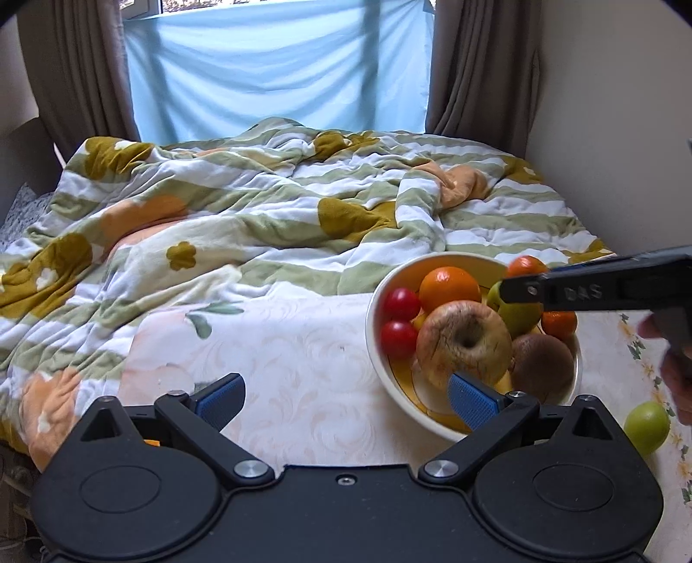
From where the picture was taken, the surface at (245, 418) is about 227 mm away.
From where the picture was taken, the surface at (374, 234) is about 591 mm away.
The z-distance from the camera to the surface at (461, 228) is 716 mm.
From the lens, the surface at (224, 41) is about 897 mm away.
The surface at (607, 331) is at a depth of 280 mm.
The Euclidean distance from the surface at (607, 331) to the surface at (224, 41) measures 1459 mm.
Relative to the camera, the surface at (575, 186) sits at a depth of 868 mm.
